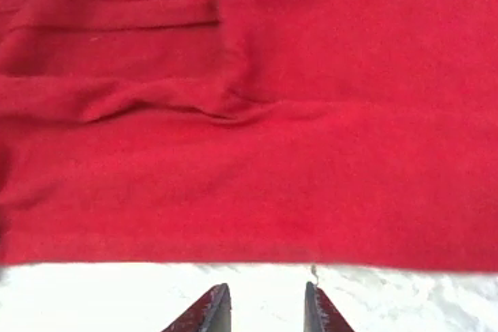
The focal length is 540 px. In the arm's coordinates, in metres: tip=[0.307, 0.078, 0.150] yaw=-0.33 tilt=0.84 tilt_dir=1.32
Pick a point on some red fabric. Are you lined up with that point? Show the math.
Red fabric: at (456, 89)
Spot straight below the gripper: (299, 258)
Offset right in the picture ≈ 0.078 m
Offset up in the picture ≈ 0.084 m
Picture right, in the arm's axes = (cos(yaw), sin(yaw)) = (cos(-0.33), sin(-0.33)) = (0.946, -0.324)
Picture up, in the arm's axes = (-sin(yaw), cos(yaw)) = (0.324, 0.946)
Move = offset right * picture right + offset up * picture up = 0.078 * (0.946, -0.324) + 0.084 * (0.324, 0.946) = (0.101, 0.054) m
New position = tip + move = (0.307, 0.078) + (0.101, 0.054) = (0.408, 0.132) m
Length of the move = sqrt(0.101^2 + 0.054^2) = 0.115 m
Lined up (within 0.02 m)? 0.115 >= 0.02, so no
